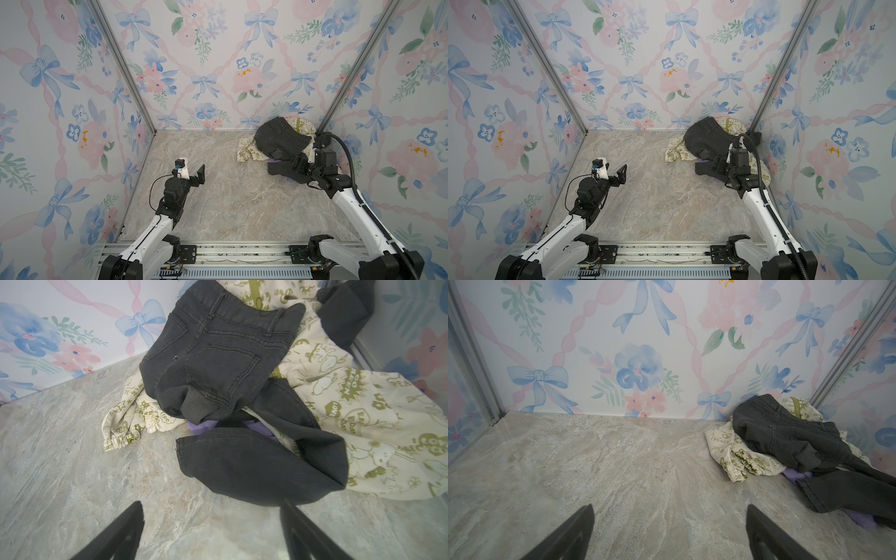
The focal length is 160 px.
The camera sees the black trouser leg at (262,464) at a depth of 222 mm.
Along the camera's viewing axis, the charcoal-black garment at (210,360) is 276 mm out.
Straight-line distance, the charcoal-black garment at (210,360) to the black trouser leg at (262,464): 182 mm.
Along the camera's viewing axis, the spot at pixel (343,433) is 230 mm out.
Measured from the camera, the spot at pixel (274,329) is 269 mm away.
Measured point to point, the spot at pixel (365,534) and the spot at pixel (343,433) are 134 mm apart.
